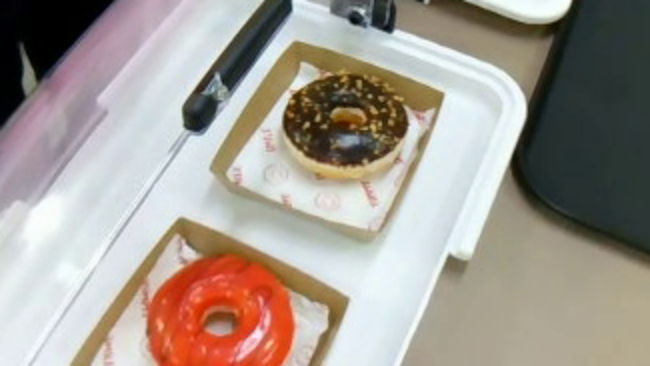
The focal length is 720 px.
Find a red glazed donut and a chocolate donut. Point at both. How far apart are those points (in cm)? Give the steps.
Red glazed donut: pixel (213, 365), depth ~ 41.9 cm
Chocolate donut: pixel (347, 119), depth ~ 53.4 cm
Offset across the image ~ 18.0 cm
Depth offset = 53.4 - 41.9 = 11.5 cm
Distance = sqrt(offset across the image**2 + depth offset**2) = sqrt(18.0**2 + 11.5**2) = 21.4 cm
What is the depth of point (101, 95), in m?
0.345
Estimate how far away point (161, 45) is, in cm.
36.6
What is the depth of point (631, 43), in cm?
64.8
